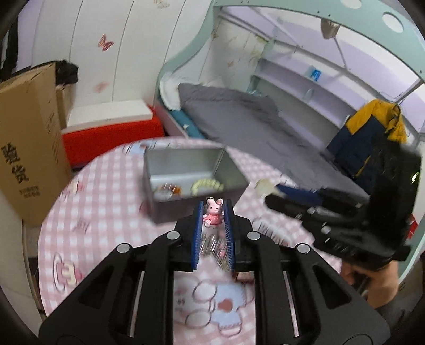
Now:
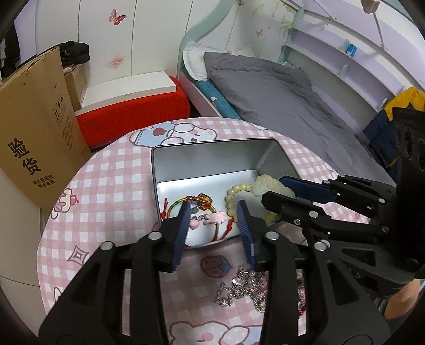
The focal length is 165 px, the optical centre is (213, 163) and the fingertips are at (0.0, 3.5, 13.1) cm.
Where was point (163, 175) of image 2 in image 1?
[151, 172]
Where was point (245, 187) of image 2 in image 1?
[205, 182]
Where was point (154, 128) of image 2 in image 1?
[140, 143]
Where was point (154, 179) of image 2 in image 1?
[148, 173]
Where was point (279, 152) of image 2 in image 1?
[227, 159]
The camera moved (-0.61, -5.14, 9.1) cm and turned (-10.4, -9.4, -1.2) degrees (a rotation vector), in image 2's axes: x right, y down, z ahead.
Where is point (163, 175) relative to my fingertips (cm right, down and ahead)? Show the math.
Same point in image 1: (151, 172)
Lens distortion: small
Without the rotation = (151, 172) rotated by (10.4, 9.4, 1.2) degrees = (180, 141)
Shift in y = 141 - 175 = -34 px
Pixels from centre = 141 - 163 = -22 px
Depth = (focal length × move down - pixels from centre × move ahead) / shift = (165 × (-5.14) - (-22) × 9.1) / (-34) = (-848.1 - (-200.2)) / (-34) = -647.9 / (-34) = 19.1 cm
Right of the camera ≈ -6.0 cm
Down from the camera ≈ 1.4 cm
From the fingertips = (right, down, depth) - fingertips = (-6.0, 1.4, 19.1) - (0.0, 3.5, 13.1) = (-6.0, -2.1, 6.0) cm
Between the fingers? no
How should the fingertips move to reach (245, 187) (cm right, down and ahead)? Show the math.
Same point in image 1: (205, 182)
Lens distortion: small
Without the rotation = (205, 182) rotated by (10.4, 9.4, 1.2) degrees = (232, 152)
Shift in y = 152 - 187 = -35 px
Pixels from centre = 152 - 163 = -11 px
Depth = (focal length × move down - pixels from centre × move ahead) / shift = (165 × (-5.14) - (-11) × 9.1) / (-35) = (-848.1 - (-100.1)) / (-35) = -748 / (-35) = 21.4 cm
Right of the camera = (x - centre x) × depth / focal length = (245 - 213) × 21.4 / 165 = 4.2 cm
Down from the camera = (y - centre y) × depth / focal length = (187 - 163) × 21.4 / 165 = 3.1 cm
From the fingertips = (right, down, depth) - fingertips = (4.2, 3.1, 21.4) - (0.0, 3.5, 13.1) = (4.2, -0.4, 8.3) cm
Between the fingers? no
